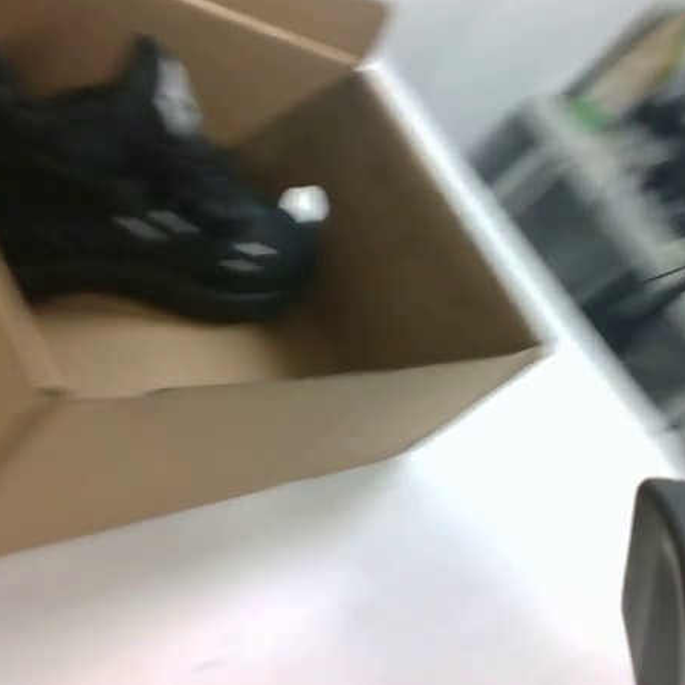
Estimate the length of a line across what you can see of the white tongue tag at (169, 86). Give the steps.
True size ≈ 3.7 cm
Edges: (160, 60), (186, 135)
Size in the image = √((186 − 160)² + (135 − 60)²) = 79 px
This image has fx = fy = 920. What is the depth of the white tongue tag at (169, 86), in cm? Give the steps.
Depth = focal length × true size / size in the image = 920 × 3.7 / 79 = 43.1 cm
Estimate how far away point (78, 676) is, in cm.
35.6
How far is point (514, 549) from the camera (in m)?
0.604
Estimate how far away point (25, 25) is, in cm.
40.1
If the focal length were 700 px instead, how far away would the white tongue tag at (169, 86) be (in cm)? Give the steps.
Depth = focal length × true size / size in the image = 700 × 3.7 / 79 = 32.8 cm
